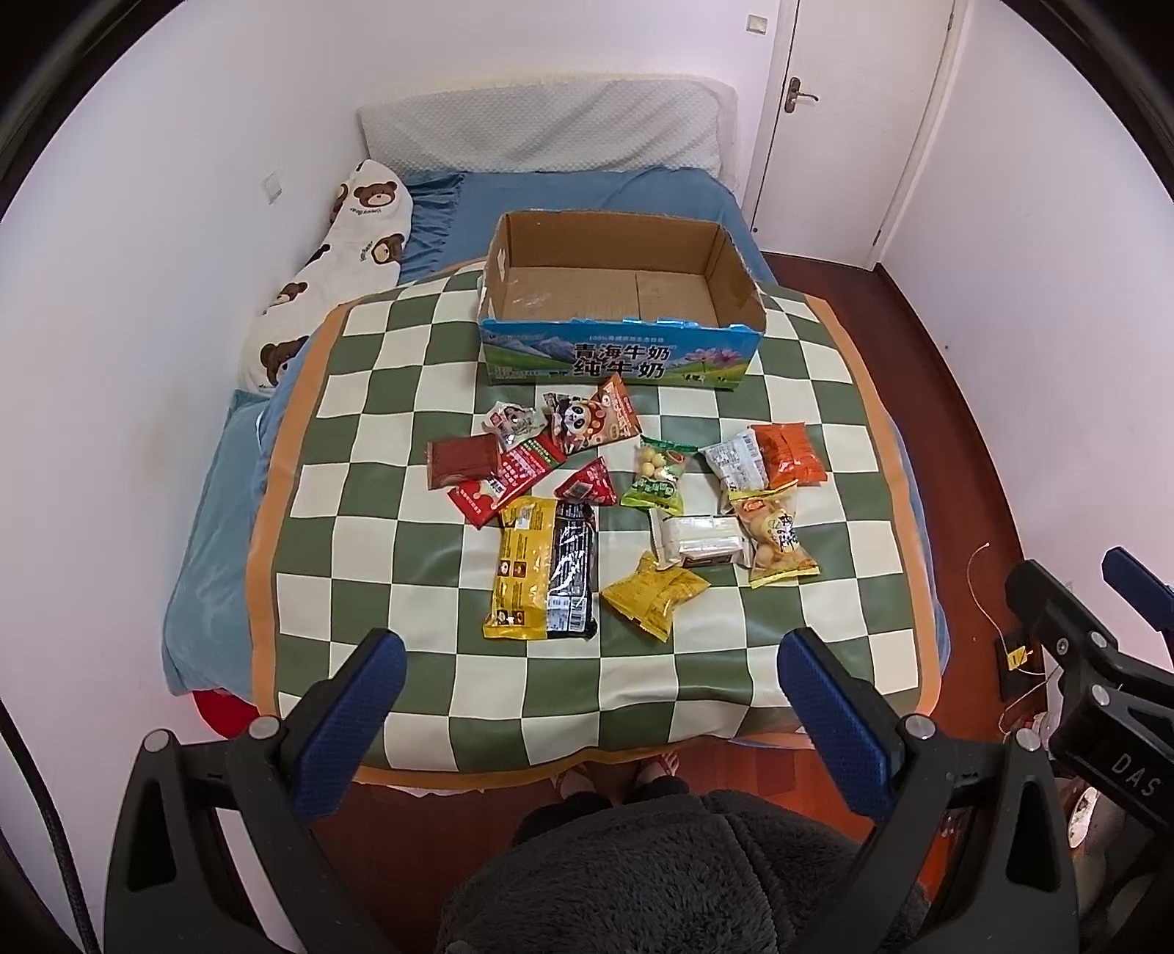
[request] If a marble started at the orange bag at pixel (789,456) and rolled straight toward the left edge of the photo, would it cross the photo's centre line?
[reply] yes
[request] Cropping away the half of the image without the part of the orange bag at pixel (789,456), which half would be kept, right or left?
[reply] right
[request] If the biscuit bag at pixel (778,540) is the target, which direction of camera turn would worsen the aim, left or right?
[reply] left
